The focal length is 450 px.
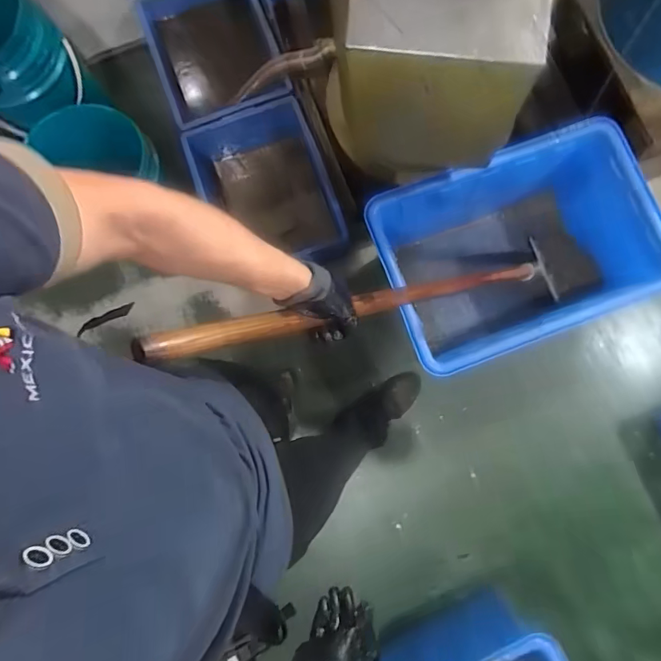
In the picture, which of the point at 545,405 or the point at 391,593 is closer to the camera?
the point at 545,405

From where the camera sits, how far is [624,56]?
944mm

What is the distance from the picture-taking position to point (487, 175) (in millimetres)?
1071

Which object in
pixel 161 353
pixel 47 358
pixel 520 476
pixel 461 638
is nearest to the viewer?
pixel 47 358

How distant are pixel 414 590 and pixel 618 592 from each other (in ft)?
1.781

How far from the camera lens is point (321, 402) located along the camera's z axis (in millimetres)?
1365

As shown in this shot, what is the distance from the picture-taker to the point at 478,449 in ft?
4.032

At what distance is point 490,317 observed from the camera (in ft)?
4.195

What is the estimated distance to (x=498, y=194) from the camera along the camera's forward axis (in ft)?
3.839

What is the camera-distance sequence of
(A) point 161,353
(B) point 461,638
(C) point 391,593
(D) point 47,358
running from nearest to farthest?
(D) point 47,358
(A) point 161,353
(B) point 461,638
(C) point 391,593

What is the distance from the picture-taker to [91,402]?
30.5 cm

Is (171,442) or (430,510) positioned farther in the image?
(430,510)

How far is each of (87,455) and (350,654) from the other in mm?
441

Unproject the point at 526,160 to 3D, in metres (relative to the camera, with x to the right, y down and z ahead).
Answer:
(0.496, -0.430, 1.048)

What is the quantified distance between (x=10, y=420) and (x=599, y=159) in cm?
130.9

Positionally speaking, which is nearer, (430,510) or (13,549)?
(13,549)

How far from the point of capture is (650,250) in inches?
42.71

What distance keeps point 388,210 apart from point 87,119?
2.617 feet

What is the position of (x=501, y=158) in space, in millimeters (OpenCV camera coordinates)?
(426, -428, 1037)

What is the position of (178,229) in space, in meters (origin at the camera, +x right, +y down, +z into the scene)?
(-0.144, -0.099, 0.444)

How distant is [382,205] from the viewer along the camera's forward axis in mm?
1078

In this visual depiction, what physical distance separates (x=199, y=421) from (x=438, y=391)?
987 mm

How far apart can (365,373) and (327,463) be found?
527 millimetres
